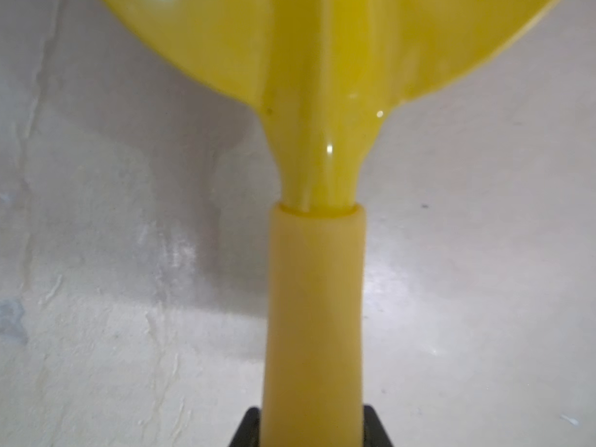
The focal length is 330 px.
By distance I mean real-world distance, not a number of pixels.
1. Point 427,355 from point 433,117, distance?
3.5 inches.
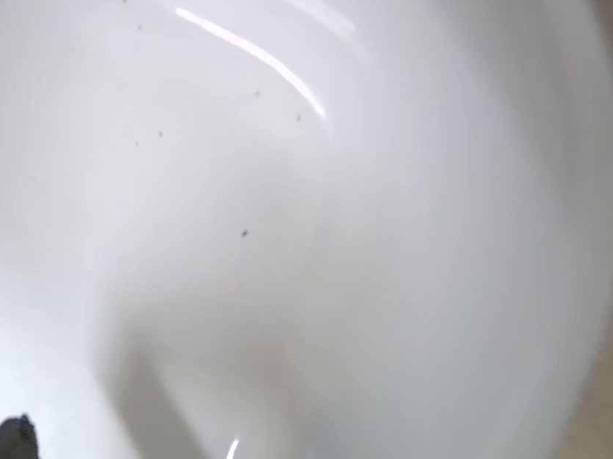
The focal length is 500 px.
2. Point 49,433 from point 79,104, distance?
3.2 inches.
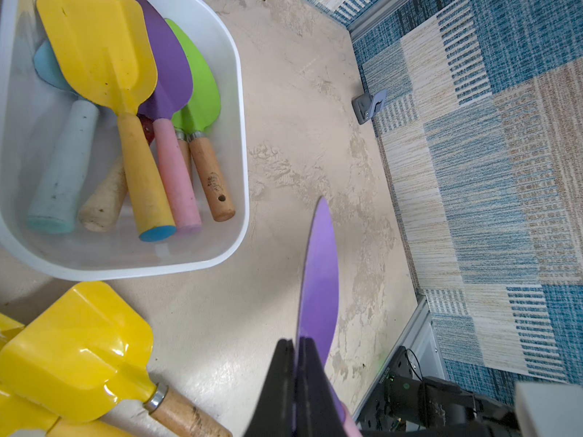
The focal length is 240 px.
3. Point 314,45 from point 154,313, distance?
20.9 inches.
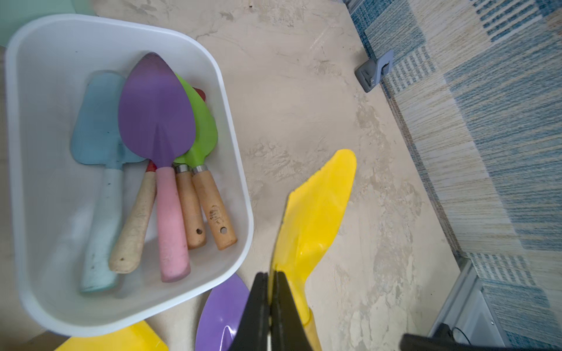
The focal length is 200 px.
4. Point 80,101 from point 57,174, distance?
2.9 inches.
